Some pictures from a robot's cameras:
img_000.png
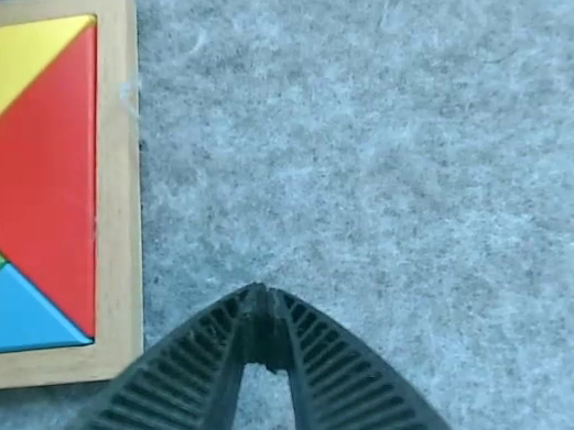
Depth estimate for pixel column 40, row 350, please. 13.3 centimetres.
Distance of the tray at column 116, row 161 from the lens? 14.2 centimetres.
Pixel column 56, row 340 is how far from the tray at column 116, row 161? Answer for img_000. 5.0 centimetres.
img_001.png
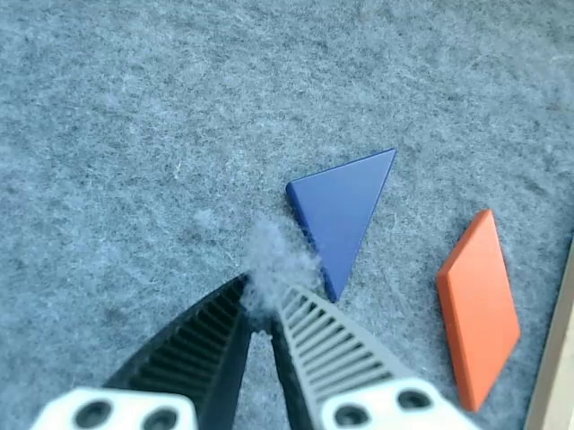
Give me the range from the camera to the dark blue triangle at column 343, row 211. 14.6 centimetres.
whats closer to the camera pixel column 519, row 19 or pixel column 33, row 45 Pixel column 33, row 45.
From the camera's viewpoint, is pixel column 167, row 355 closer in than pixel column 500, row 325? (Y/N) Y.
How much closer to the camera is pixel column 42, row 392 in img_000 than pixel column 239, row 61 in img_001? 2.4 centimetres.
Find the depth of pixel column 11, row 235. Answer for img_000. 13.9 centimetres.
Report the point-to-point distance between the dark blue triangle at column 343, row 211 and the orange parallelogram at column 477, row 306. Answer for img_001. 5.8 centimetres.
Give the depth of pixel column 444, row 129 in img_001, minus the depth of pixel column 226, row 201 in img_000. 2.4 centimetres.
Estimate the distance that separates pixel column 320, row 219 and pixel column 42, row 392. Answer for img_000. 9.0 centimetres.
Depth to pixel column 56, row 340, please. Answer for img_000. 13.2 centimetres.
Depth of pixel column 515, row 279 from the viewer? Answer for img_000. 13.4 centimetres.
